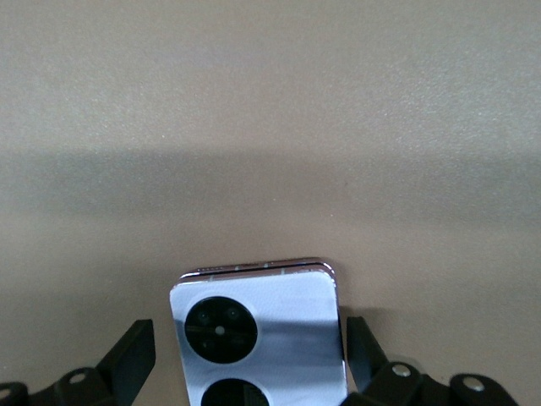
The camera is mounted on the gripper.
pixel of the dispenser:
no dispenser visible
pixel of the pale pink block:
pale pink block not visible
fingertips → the phone:
1 inch
